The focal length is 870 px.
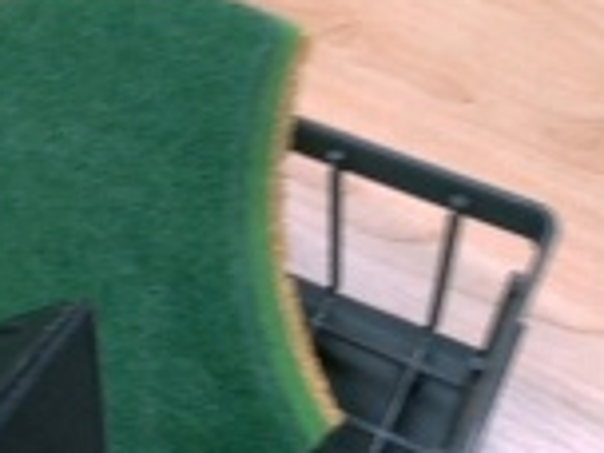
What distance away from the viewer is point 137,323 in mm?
166

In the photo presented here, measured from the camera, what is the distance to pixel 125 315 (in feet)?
0.549

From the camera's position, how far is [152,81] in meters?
0.163

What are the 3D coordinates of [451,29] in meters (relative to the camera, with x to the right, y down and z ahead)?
(0.057, -0.074, 0.338)

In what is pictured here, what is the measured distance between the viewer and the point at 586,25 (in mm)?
337

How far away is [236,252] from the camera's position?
161 millimetres

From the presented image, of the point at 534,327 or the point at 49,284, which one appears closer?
the point at 49,284

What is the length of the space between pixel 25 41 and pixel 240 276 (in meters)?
0.060

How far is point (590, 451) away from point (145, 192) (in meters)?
0.154

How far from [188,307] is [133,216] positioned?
2.0 centimetres

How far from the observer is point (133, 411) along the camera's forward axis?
16.8 cm

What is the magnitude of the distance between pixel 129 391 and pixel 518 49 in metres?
0.223

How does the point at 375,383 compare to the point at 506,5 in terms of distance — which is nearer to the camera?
the point at 375,383

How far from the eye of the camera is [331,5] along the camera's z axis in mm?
348

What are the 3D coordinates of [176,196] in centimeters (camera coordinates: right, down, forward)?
(-2.3, -0.5, 16.3)

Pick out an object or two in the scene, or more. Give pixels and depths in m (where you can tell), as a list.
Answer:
- green sponge [121, 224]: 0.166 m
- dark wire basket [439, 204]

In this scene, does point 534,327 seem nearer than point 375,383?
No

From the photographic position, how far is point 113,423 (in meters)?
0.170
